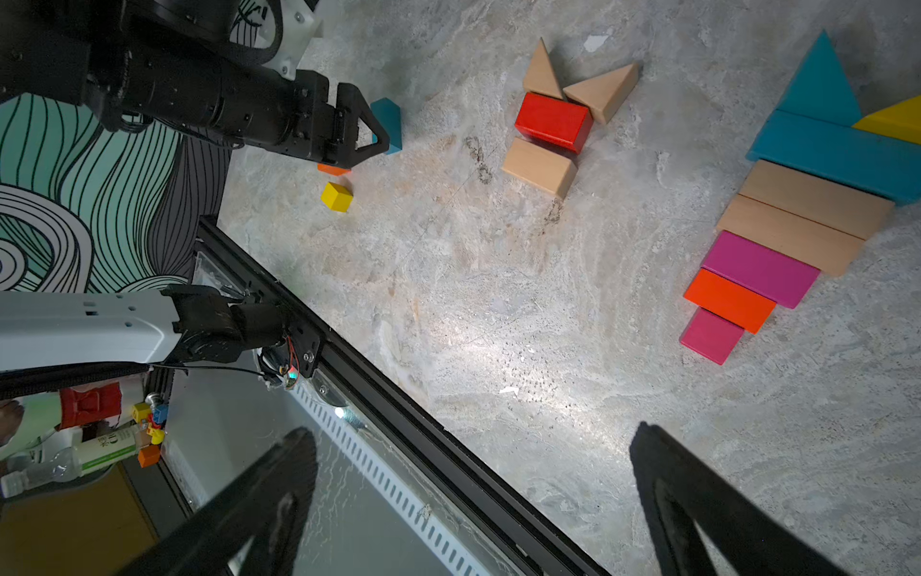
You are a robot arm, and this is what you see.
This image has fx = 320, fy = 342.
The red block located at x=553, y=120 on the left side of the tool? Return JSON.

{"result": false}

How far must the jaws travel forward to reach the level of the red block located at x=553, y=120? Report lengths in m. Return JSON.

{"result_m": 0.253}

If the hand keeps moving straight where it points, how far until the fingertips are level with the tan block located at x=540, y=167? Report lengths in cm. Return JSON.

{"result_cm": 23.8}

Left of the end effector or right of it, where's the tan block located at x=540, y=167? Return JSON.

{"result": "right"}

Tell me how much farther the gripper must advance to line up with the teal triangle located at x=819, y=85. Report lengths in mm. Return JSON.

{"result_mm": 178}

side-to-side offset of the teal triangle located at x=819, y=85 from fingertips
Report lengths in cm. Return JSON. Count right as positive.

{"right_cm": 22.3}

